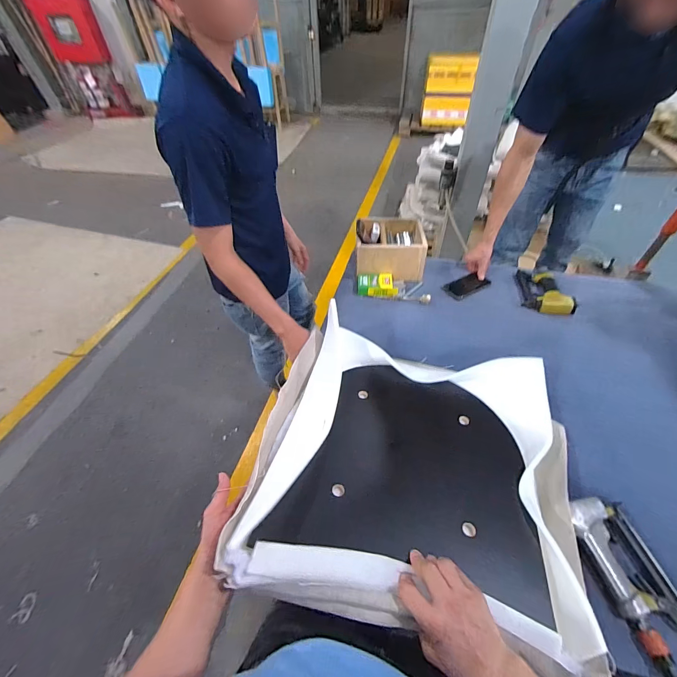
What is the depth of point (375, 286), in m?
1.057
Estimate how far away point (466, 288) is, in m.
1.083
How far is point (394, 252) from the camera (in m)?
1.061
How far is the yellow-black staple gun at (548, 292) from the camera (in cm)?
103.1
